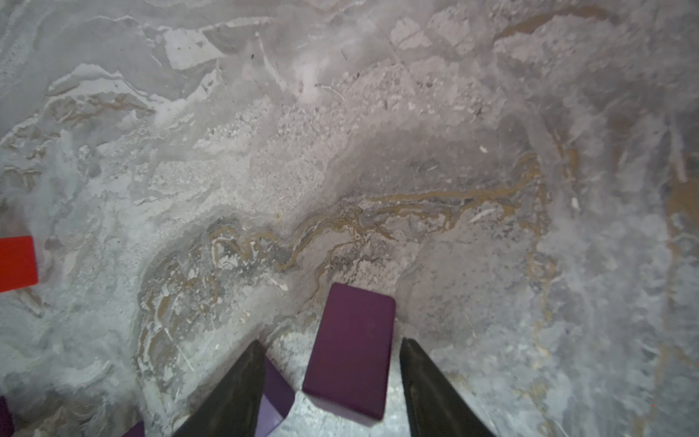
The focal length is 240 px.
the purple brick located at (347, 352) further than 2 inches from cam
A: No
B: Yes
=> B
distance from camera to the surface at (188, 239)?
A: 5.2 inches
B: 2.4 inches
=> A
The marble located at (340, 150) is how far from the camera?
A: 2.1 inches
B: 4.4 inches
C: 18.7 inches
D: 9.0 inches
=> B
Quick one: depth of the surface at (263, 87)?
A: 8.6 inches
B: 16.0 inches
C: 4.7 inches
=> C
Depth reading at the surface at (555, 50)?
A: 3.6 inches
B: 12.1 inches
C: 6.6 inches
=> A
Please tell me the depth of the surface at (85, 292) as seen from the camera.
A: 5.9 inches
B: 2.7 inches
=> A
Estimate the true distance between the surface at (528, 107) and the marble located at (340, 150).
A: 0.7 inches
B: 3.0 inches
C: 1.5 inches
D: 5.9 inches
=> B
